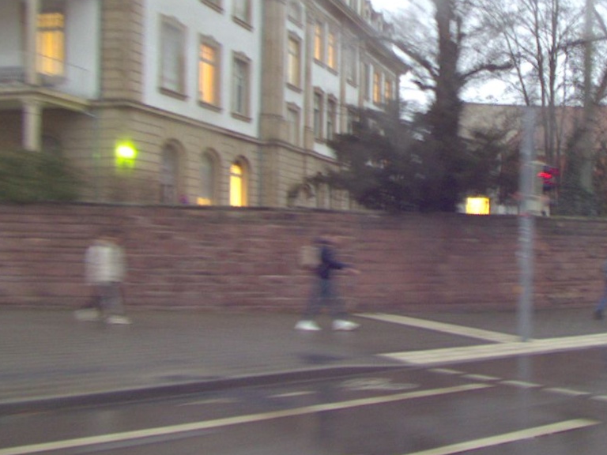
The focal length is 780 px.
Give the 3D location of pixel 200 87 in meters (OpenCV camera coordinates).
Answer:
(-4.29, -5.76, 34.39)

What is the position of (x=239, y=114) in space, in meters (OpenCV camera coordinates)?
(-2.93, -5.06, 37.58)

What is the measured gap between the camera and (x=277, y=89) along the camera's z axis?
132 feet

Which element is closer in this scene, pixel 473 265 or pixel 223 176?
pixel 473 265

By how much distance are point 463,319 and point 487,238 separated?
3054mm

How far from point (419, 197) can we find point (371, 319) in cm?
361

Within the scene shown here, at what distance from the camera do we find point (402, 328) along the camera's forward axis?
14991mm

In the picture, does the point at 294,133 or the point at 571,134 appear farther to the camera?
the point at 294,133

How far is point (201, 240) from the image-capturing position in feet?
56.9

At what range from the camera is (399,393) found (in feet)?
59.0

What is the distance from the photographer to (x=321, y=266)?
14641 millimetres

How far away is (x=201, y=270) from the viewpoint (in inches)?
682

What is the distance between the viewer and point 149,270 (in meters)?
17.2

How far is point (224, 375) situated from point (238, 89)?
100 feet

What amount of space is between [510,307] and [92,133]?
17446mm

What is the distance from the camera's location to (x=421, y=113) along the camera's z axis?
17.7 meters

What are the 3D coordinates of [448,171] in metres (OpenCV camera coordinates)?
(3.38, -1.24, 17.99)

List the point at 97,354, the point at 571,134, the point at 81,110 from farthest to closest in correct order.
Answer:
the point at 81,110 → the point at 571,134 → the point at 97,354

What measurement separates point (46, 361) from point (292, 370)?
3081mm

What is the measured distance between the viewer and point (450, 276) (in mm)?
18703

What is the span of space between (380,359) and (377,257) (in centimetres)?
704

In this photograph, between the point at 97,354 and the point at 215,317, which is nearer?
the point at 97,354

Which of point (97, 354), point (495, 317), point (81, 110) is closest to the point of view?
point (97, 354)
